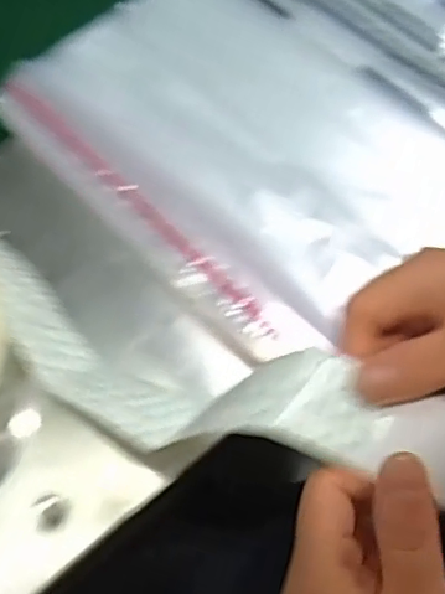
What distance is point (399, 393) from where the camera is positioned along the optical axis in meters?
0.28

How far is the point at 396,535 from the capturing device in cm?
23.2

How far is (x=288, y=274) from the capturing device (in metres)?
0.40

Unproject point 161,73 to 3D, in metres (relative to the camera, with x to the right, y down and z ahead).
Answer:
(-0.041, -0.150, 0.460)

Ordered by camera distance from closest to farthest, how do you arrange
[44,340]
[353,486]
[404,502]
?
[404,502] < [353,486] < [44,340]

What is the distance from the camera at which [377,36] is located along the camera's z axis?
1.558ft

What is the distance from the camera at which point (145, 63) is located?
1.526 feet

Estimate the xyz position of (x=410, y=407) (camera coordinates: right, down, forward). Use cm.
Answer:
(7.6, 4.4, 27.8)

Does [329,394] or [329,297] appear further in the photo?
[329,297]

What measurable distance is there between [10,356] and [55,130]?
0.526ft

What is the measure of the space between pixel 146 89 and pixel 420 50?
7.47 inches

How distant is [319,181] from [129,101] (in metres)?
0.14

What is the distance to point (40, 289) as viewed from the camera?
0.40 metres

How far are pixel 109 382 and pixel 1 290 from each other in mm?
77

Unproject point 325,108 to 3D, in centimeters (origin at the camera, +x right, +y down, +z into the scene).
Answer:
(6.7, -12.3, 44.1)

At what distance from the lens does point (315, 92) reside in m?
0.45

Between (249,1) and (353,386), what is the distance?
33.0 centimetres

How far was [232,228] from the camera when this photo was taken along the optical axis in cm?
41.2

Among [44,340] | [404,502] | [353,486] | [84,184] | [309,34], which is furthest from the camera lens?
[309,34]

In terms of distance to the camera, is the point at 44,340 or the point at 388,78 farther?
the point at 388,78

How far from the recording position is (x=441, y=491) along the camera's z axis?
0.28 meters

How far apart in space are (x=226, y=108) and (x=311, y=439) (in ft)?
0.82

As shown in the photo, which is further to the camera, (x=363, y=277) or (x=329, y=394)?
(x=363, y=277)
